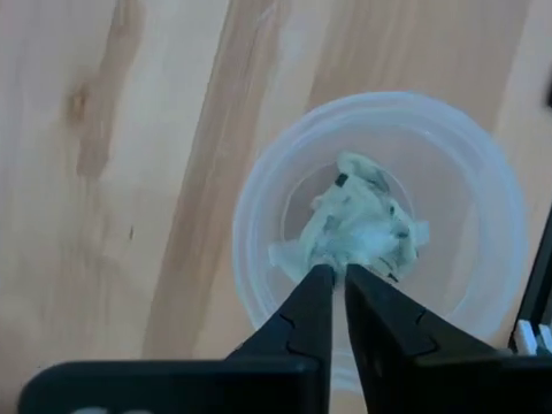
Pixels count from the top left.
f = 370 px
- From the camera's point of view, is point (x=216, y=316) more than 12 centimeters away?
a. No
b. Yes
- b. Yes
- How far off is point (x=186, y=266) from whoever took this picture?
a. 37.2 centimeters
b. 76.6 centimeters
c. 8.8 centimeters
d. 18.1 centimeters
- d. 18.1 centimeters
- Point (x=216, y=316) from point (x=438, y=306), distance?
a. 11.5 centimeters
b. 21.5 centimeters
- a. 11.5 centimeters
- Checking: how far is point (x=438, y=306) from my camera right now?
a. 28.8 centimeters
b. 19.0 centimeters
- b. 19.0 centimeters
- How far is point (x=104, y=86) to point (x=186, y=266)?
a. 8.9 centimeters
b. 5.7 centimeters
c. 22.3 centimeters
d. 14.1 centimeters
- a. 8.9 centimeters
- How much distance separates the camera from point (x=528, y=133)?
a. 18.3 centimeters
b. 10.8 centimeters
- a. 18.3 centimeters
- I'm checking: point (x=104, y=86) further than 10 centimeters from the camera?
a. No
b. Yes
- b. Yes
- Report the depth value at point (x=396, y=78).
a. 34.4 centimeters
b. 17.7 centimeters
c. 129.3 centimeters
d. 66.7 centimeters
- b. 17.7 centimeters
